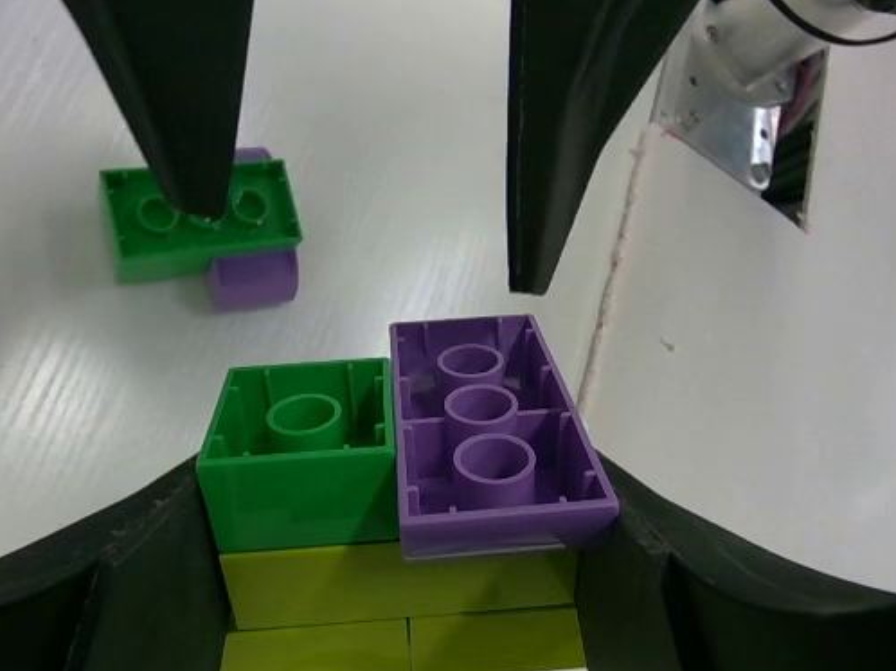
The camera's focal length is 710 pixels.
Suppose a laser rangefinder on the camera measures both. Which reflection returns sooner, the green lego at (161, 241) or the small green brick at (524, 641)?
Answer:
The small green brick.
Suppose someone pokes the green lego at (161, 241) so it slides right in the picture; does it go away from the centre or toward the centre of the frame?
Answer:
Toward the centre.
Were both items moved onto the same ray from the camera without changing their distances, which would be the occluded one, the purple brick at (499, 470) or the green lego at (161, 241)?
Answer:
The green lego.
